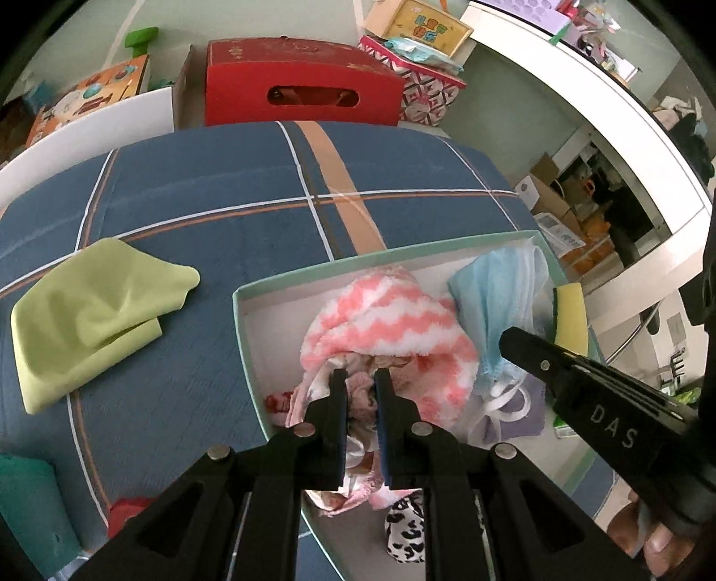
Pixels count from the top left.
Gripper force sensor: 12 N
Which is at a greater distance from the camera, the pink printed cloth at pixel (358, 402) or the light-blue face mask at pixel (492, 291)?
The light-blue face mask
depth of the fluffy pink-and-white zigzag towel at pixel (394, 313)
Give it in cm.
12.6 centimeters
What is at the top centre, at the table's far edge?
A red box with a handle hole
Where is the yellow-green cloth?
It is on the blue striped tablecloth, to the left of the bin.
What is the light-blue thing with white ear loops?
A face mask
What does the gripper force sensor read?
12 N
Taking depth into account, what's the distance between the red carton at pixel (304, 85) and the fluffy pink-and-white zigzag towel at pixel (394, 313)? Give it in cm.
38.5 centimeters
